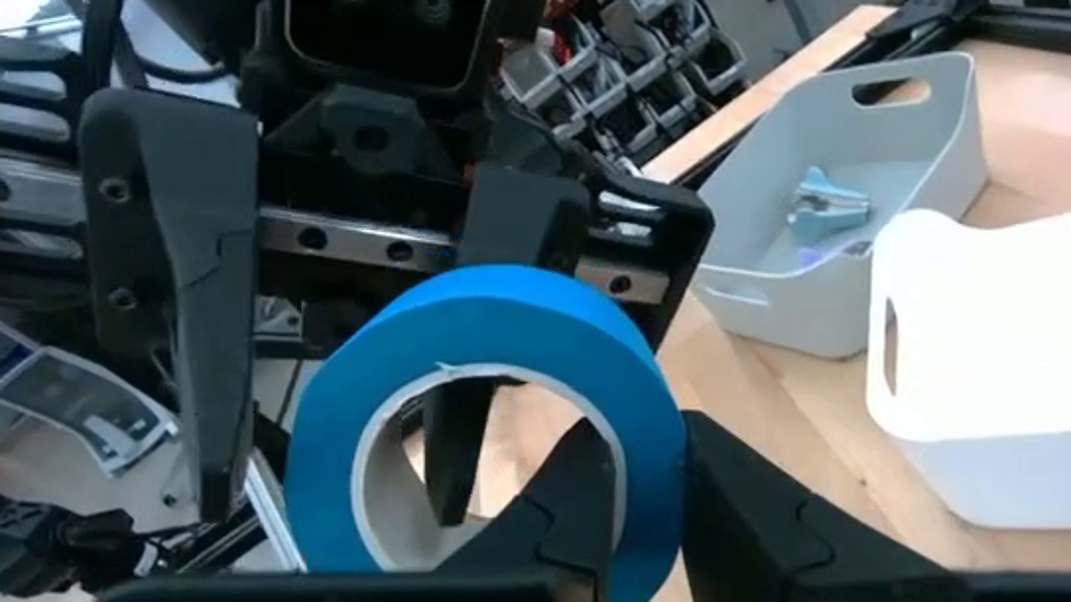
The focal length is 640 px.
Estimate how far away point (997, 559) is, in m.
0.27
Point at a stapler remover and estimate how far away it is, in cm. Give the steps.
Pixel: (825, 205)
Endpoints: (808, 244), (841, 188)
Apparent span = √((841 - 808)² + (244 - 188)²) = 65 px
Real span ≈ 4.8 cm
Depth = focal length × real span / apparent span = 640 × 4.8 / 65 = 47.3 cm
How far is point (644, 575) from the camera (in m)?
0.09
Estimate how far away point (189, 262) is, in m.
0.11
